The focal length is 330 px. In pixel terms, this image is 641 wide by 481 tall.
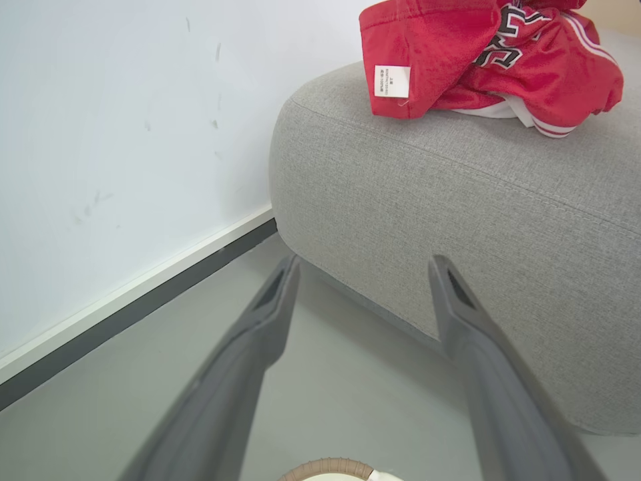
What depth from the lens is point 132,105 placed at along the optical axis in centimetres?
41.8

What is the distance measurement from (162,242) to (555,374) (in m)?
0.546

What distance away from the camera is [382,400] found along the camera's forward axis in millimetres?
438

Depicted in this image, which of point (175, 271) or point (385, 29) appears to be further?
point (175, 271)

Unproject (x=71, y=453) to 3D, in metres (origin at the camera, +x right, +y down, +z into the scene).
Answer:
(-0.304, 0.260, 0.402)

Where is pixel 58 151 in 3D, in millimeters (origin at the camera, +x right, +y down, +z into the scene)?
(-287, -98, 384)

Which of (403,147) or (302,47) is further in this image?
(302,47)

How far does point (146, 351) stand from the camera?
505 millimetres

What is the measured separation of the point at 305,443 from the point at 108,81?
49.2 cm

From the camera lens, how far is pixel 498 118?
303 millimetres

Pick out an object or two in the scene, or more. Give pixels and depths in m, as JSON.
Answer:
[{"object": "seat", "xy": [535, 220], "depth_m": 0.256}, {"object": "clothing", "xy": [489, 60], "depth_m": 0.280}, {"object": "dark baseboard", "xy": [112, 325], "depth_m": 0.511}]

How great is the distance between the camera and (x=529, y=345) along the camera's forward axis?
0.290 meters

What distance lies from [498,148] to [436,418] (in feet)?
1.179

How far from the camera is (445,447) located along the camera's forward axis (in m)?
0.389

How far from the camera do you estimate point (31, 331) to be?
434mm

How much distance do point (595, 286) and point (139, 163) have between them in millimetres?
529

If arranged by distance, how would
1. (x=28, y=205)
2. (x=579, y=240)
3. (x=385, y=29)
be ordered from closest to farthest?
(x=579, y=240), (x=385, y=29), (x=28, y=205)

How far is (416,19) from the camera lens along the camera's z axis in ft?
0.863
